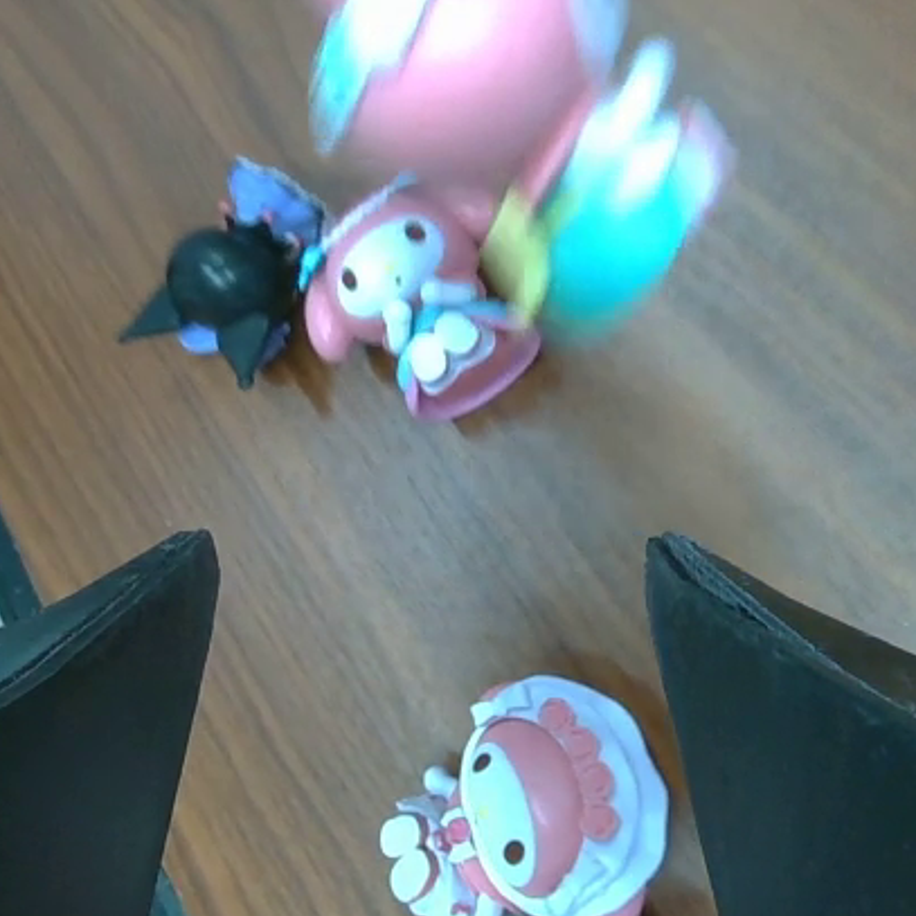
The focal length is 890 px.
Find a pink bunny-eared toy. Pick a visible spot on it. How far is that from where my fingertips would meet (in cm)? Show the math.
Where the fingertips would meet: at (425, 548), depth ≈ 14.9 cm
Pink bunny-eared toy: at (548, 822), depth ≈ 17.6 cm
Ahead = object depth − fingertip depth = 17.6 − 14.9 = 2.7 cm
Right of the fingertips ≈ 2.4 cm
Down from the fingertips ≈ 5.8 cm
Straight-line distance = √(ahead² + right² + down²) = √(2.7² + 2.4² + 5.8²) = 6.8 cm
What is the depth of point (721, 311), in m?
0.219
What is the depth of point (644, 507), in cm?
21.8
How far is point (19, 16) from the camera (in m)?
0.329
